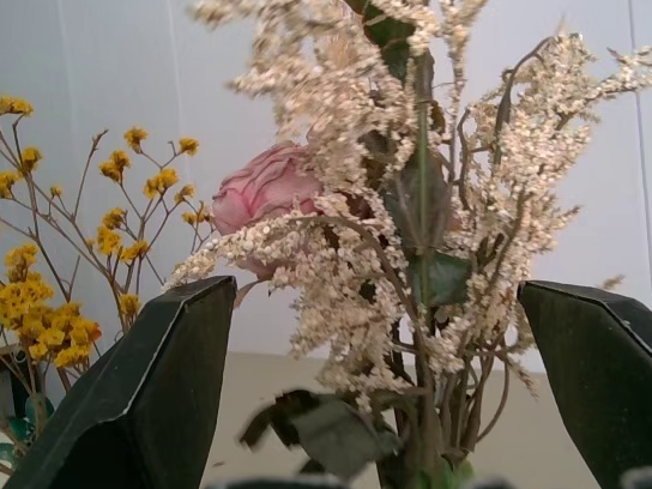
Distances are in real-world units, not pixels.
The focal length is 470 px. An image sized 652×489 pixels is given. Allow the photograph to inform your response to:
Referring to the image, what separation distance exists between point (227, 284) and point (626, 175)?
588 millimetres

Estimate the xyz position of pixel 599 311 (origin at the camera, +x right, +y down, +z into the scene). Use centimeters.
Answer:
(4.4, 1.1, 7.5)

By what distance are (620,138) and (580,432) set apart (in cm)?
57.6

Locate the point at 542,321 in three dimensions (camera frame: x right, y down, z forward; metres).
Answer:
(0.044, 0.016, 0.095)

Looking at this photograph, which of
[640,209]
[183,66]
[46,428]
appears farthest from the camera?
[183,66]

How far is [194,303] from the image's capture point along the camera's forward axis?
0.080 m

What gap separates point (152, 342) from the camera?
68 millimetres

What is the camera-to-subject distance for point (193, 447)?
74 mm

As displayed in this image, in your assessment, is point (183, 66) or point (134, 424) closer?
point (134, 424)

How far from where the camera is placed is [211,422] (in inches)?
3.29

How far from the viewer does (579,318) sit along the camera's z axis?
80 mm

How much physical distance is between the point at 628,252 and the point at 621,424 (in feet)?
1.877

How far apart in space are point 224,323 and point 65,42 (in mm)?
1056

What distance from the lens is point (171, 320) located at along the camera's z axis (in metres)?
0.072

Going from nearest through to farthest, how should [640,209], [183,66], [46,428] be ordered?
1. [46,428]
2. [640,209]
3. [183,66]

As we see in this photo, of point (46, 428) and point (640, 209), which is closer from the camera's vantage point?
point (46, 428)

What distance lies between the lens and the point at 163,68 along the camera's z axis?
826 mm

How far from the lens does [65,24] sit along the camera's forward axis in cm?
93.1

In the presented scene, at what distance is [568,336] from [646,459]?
0.078 ft

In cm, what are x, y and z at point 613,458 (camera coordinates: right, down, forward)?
(4.5, 3.3, 7.2)

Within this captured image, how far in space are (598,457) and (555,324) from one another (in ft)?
0.079

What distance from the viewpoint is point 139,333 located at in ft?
0.229
